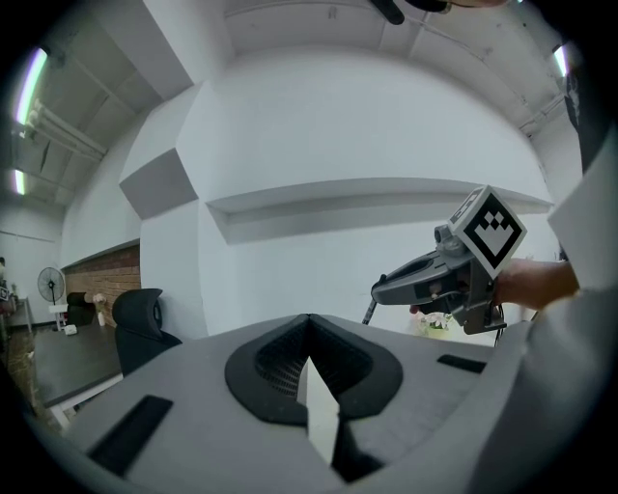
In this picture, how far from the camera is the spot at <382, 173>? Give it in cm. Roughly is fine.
46 cm
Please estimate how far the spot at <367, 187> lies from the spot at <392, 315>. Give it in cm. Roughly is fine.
56 cm
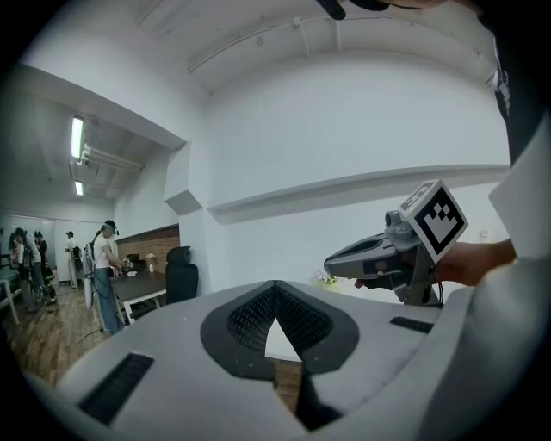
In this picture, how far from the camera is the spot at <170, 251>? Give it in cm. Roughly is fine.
99 cm
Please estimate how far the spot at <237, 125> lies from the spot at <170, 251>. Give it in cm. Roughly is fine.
131 cm
